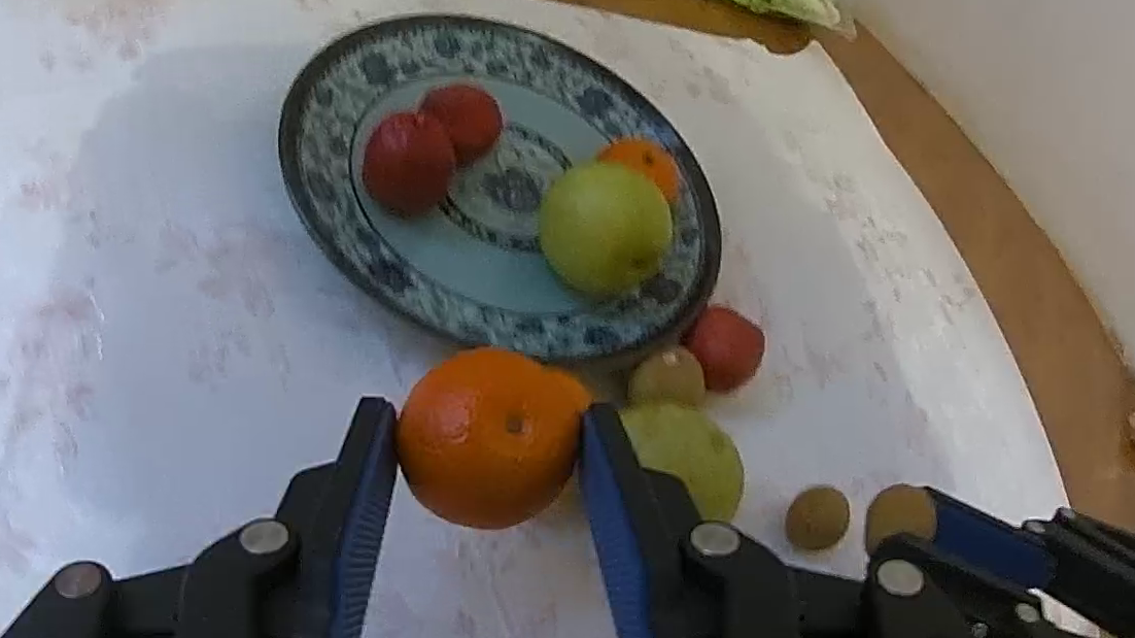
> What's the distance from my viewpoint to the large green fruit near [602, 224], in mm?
roughly 192 mm
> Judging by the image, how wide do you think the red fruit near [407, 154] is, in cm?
roughly 3.0 cm
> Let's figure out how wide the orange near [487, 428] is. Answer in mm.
roughly 33 mm
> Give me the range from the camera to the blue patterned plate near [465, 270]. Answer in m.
roughly 0.213 m
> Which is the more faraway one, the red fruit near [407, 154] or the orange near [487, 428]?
the red fruit
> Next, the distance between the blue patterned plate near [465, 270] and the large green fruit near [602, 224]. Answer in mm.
roughly 50 mm
